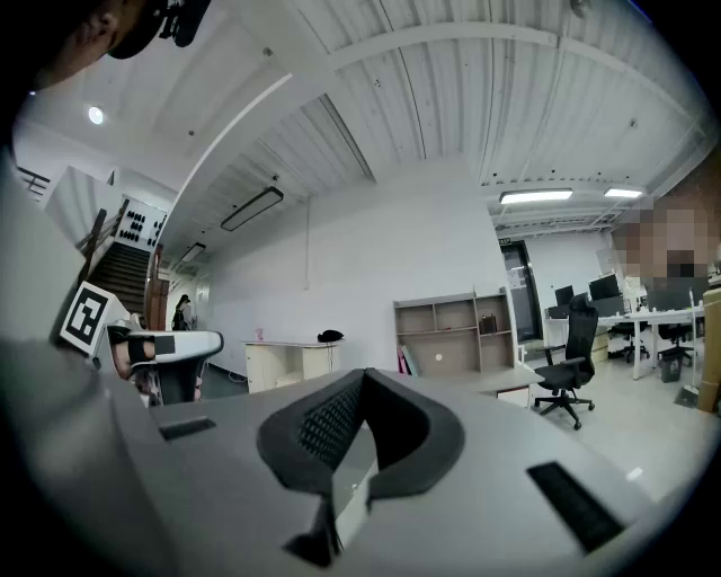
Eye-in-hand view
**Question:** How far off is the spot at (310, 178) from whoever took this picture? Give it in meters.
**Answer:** 1.85 m

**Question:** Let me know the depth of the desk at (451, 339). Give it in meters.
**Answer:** 1.25 m

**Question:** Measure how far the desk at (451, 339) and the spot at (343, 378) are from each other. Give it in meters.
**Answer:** 1.41 m

